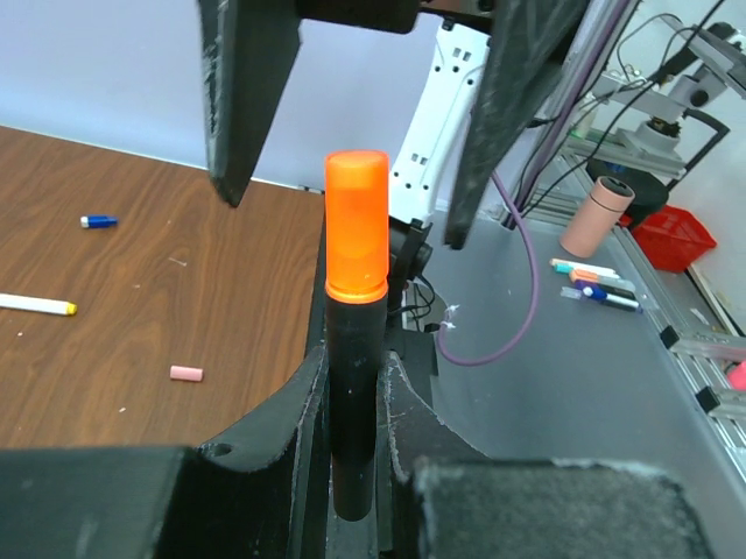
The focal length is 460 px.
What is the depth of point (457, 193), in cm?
10.7
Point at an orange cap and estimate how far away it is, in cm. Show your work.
Position in the image: (356, 174)
Endpoints: (357, 150), (357, 303)
Apparent size = 303 − 150 = 153 px
Physical size ≈ 3.6 cm
Distance = focal length × physical size / apparent size = 460 × 3.6 / 153 = 10.8 cm
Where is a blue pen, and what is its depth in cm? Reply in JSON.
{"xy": [89, 221], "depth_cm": 57.4}
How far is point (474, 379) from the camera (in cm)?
55.6
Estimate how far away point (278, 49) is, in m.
0.131
